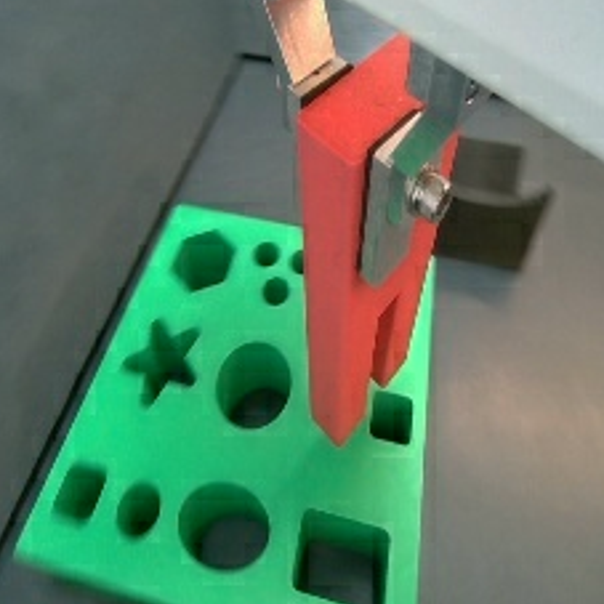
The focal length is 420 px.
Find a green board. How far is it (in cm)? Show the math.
Position in the image: (192, 474)
Edge pixels: (96, 375), (422, 483)
Span in pixels = √((422 - 96)² + (483 - 375)²) = 343 px
Real span ≈ 23.1 cm
Distance = focal length × real span / span in pixels = 420 × 23.1 / 343 = 28.3 cm
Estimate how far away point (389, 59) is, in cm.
13.3
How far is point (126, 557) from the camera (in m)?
0.240
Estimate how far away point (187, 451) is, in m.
0.270
